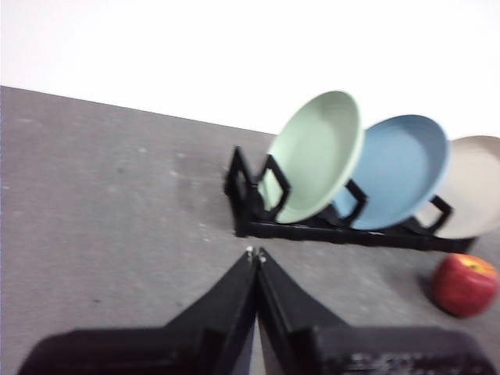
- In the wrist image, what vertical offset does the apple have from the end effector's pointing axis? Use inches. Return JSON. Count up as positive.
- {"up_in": -7.2}
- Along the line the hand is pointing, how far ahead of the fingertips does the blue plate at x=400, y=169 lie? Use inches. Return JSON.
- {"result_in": 15.0}
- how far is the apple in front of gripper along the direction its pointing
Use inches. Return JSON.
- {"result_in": 9.3}
